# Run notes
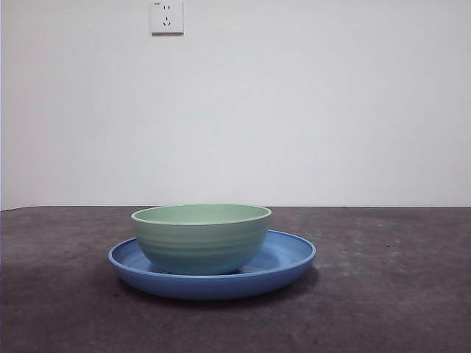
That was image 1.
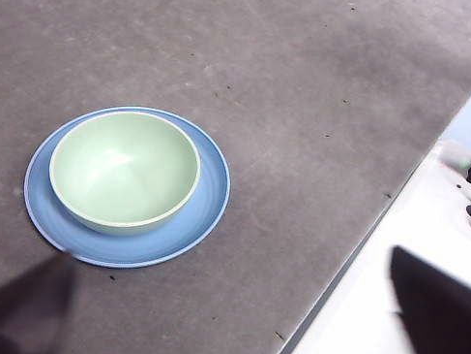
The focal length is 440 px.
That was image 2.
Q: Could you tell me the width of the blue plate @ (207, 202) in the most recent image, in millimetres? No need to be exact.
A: roughly 208 millimetres
